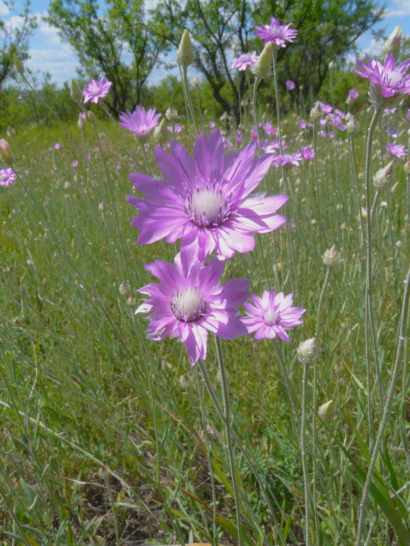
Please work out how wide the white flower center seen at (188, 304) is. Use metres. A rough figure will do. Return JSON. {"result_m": 0.01}
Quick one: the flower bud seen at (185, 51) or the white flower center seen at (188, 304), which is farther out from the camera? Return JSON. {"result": "flower bud"}
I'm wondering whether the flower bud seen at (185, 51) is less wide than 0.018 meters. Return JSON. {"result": true}
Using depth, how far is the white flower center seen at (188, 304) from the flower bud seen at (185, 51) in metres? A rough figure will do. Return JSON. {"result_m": 0.12}
